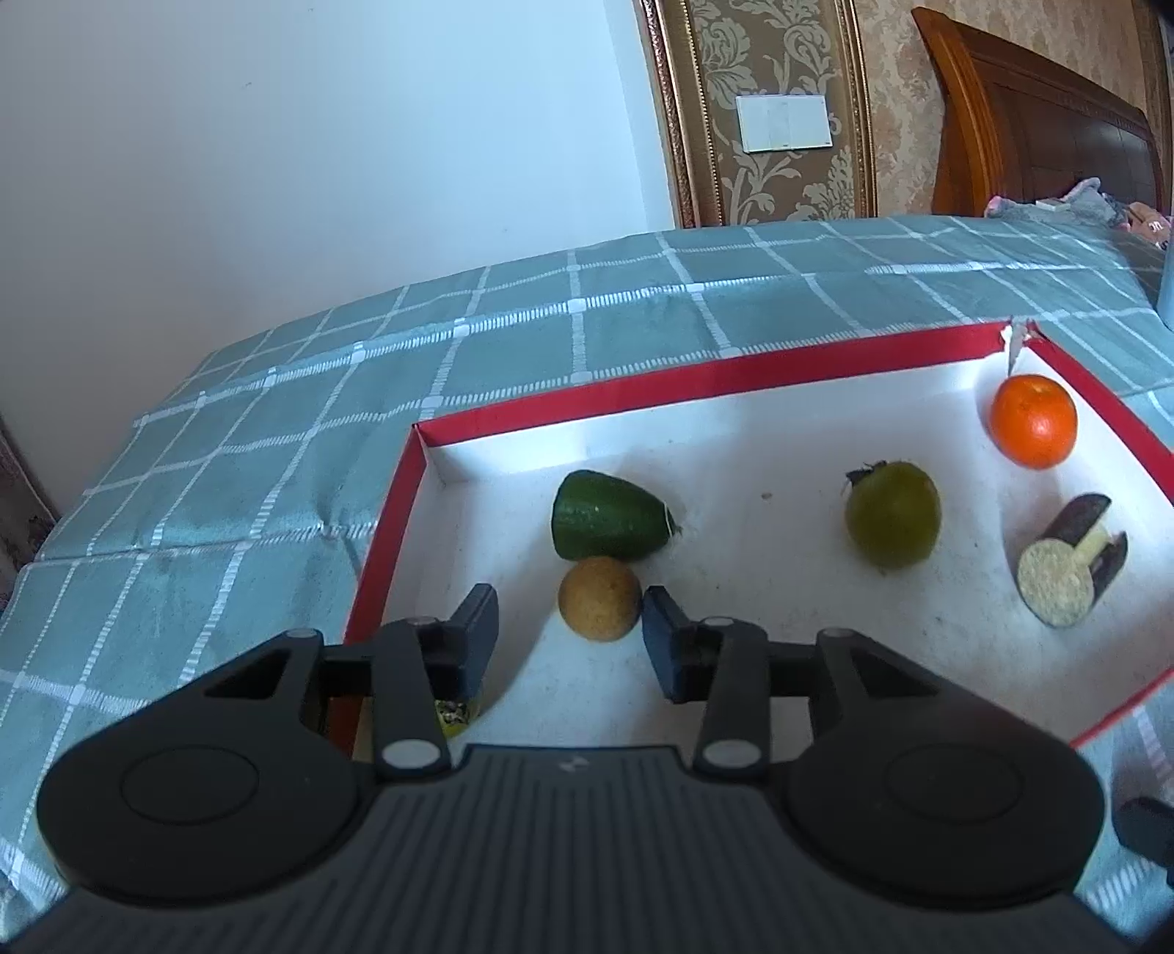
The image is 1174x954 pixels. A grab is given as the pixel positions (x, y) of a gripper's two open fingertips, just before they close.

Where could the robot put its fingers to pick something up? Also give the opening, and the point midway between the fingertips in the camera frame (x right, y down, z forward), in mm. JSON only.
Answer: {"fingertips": [[828, 491], [936, 576]], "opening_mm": 55, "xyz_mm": [108, 24, 170]}

